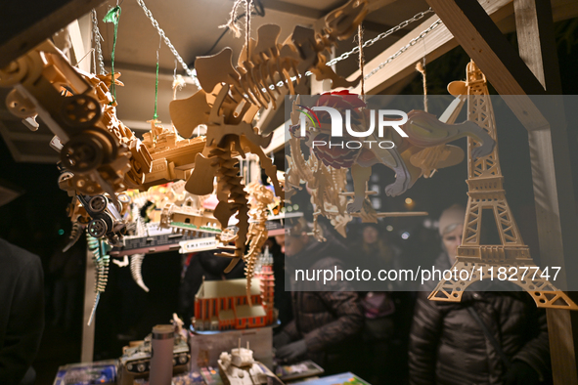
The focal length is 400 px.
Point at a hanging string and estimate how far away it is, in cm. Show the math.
Position in the image: (114, 21)
Endpoints: (112, 102), (114, 7)
Size in the image = √((114 - 112)² + (102 - 7)²) = 95 px
True size ≈ 17.5 cm
Distance from the camera = focal length × true size / size in the image = 400 × 17.5 / 95 = 73.7 cm
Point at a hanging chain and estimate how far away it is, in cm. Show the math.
Position in the image: (380, 36)
Endpoints: (327, 64), (432, 10)
Size in the image = √((432 - 327)² + (64 - 10)²) = 118 px
True size ≈ 33.5 cm
Distance from the camera = focal length × true size / size in the image = 400 × 33.5 / 118 = 113.6 cm
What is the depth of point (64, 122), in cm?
45.6
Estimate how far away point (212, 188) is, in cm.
60.9
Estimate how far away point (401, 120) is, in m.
0.715
